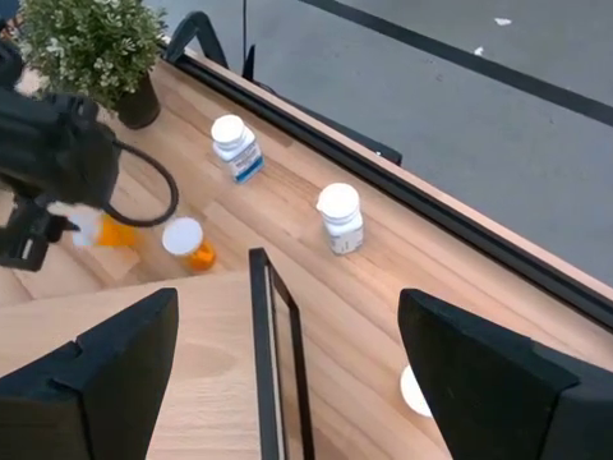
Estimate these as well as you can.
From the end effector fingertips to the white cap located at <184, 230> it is 36 cm.
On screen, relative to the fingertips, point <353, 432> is lower.
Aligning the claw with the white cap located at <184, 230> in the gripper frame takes 9 cm to the left and 10 cm down.
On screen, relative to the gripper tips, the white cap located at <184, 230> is higher.
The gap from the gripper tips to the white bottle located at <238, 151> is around 41 cm.
